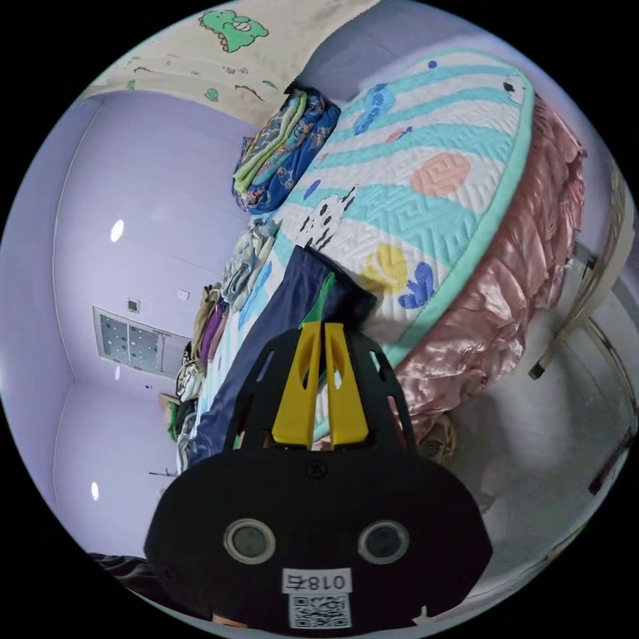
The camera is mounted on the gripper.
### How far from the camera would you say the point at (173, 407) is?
2.506 m

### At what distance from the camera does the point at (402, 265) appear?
0.187 m

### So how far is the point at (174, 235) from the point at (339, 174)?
1.905 m

